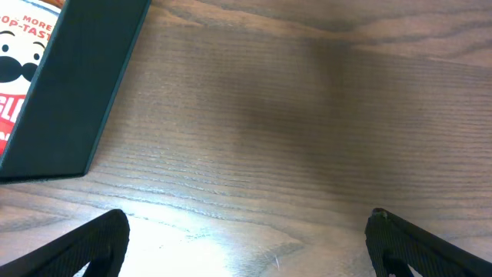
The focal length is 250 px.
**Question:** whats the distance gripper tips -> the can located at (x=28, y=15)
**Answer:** Around 176mm to the can located at (x=28, y=15).

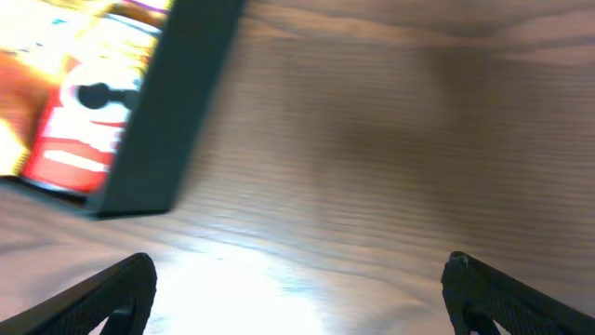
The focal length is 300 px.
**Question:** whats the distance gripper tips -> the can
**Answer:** Around 145mm to the can.

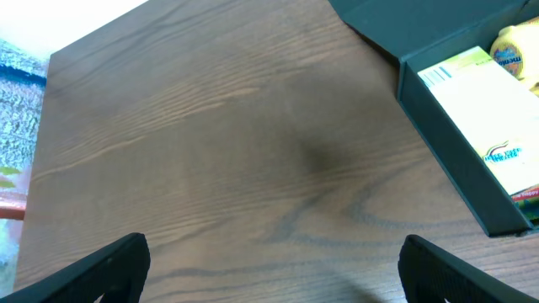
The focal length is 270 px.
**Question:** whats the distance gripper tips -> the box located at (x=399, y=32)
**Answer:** Around 380mm to the box.

